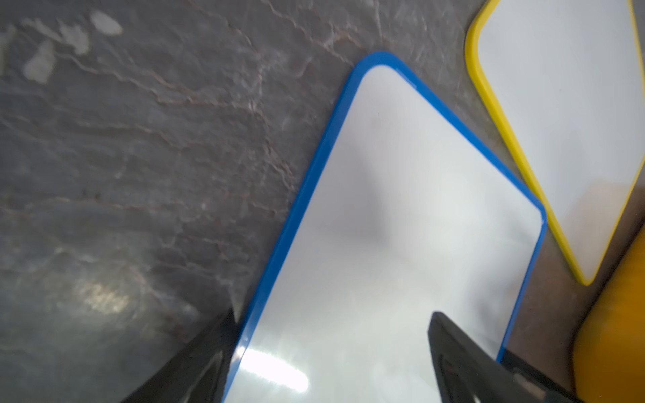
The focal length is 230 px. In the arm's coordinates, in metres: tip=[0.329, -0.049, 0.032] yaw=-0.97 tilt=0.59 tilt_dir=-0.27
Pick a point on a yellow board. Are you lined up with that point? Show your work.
Yellow board: at (475, 72)
Spot straight below the gripper: (308, 303)
Error right in the image ~ 0.109 m
Error up in the image ~ 0.118 m
Image right, in the arm's axes = (cos(yaw), sin(yaw)) = (cos(-0.97), sin(-0.97)) = (0.565, -0.825)
Image up, in the arm's axes = (-sin(yaw), cos(yaw)) = (0.825, 0.565)
Move = error right * image right + error up * image up = 0.109 * (0.565, -0.825) + 0.118 * (0.825, 0.565) = (0.159, -0.023) m
Goal = tip + move = (0.329, -0.049) + (0.159, -0.023) = (0.488, -0.072) m
Length of the move = sqrt(0.159**2 + (-0.023)**2) = 0.161 m
Lined up (within 0.02 m)? 0.161 >= 0.02, so no
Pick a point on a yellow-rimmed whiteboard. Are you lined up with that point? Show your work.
Yellow-rimmed whiteboard: at (554, 60)
Spot straight below the gripper: (308, 303)
Error right in the image ~ 0.202 m
Error up in the image ~ 0.141 m
Image right, in the arm's axes = (cos(yaw), sin(yaw)) = (cos(-0.97), sin(-0.97)) = (0.565, -0.825)
Image up, in the arm's axes = (-sin(yaw), cos(yaw)) = (0.825, 0.565)
Move = error right * image right + error up * image up = 0.202 * (0.565, -0.825) + 0.141 * (0.825, 0.565) = (0.230, -0.087) m
Goal = tip + move = (0.329, -0.049) + (0.230, -0.087) = (0.559, -0.136) m
Length of the move = sqrt(0.230**2 + (-0.087)**2) = 0.246 m
Lined up (within 0.02 m)? 0.246 >= 0.02, so no
